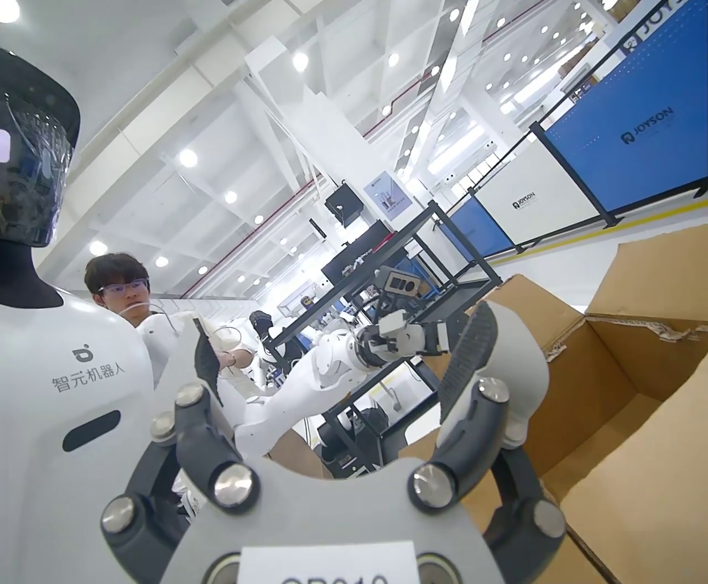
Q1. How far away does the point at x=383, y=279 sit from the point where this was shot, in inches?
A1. Depth: 16.0 in.

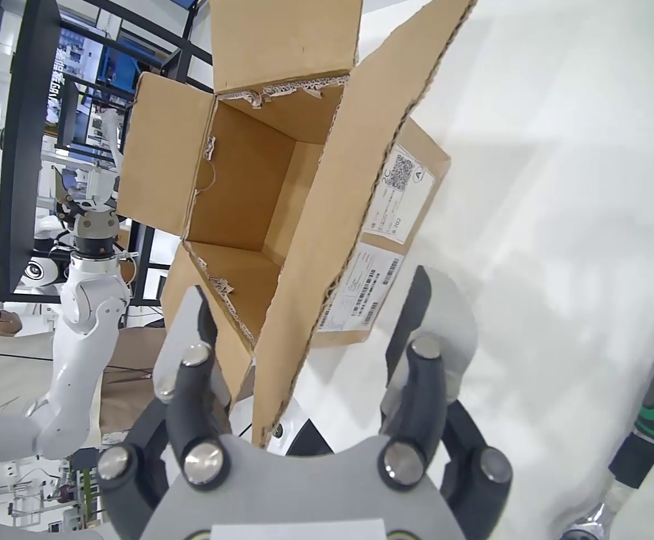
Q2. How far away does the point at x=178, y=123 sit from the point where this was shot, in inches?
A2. Depth: 13.1 in.

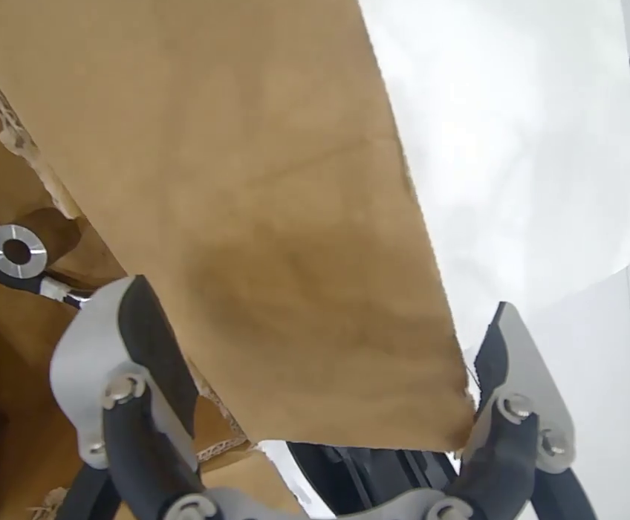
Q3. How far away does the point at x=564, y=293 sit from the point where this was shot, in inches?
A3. Depth: 15.1 in.

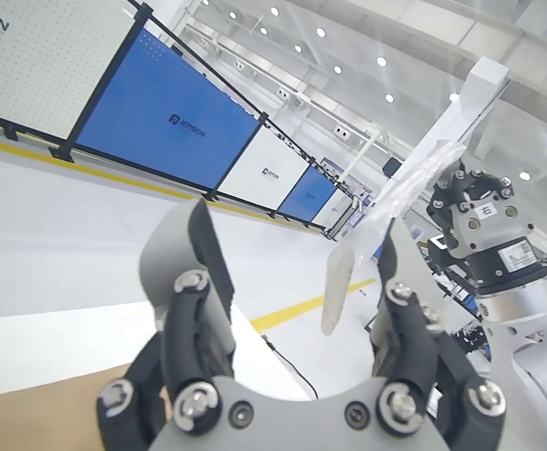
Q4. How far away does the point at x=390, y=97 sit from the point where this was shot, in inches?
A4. Depth: 280.2 in.

